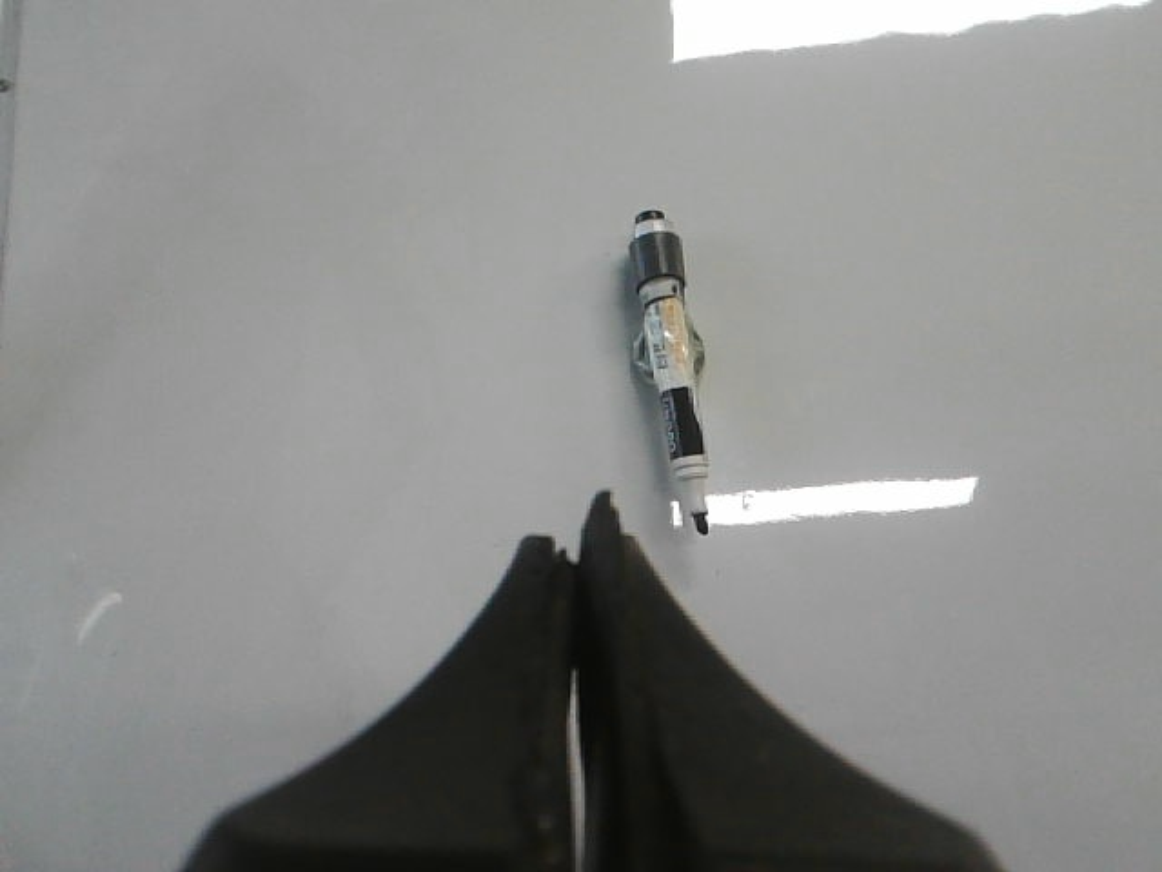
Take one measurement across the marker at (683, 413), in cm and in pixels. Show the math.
Physical size ≈ 13.1 cm
Edge pixels: (648, 211), (704, 533)
Size in the image = sqrt((704 - 648)^2 + (533 - 211)^2) = 327 px
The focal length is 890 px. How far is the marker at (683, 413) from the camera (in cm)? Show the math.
Depth = focal length * physical size / size in the image = 890 * 13.1 / 327 = 35.7 cm
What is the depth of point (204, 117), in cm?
39.9
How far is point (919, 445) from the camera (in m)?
0.37
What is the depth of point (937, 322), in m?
0.38
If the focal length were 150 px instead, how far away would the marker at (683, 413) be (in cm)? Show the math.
Depth = focal length * physical size / size in the image = 150 * 13.1 / 327 = 6.0 cm
